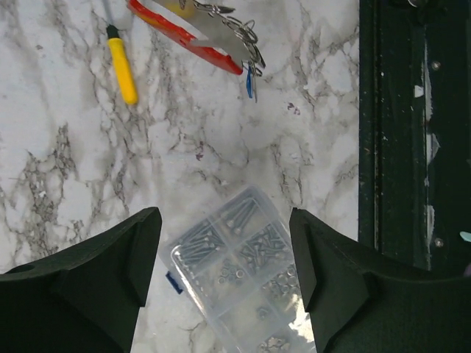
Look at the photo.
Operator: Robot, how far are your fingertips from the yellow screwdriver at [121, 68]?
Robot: 28.8 centimetres
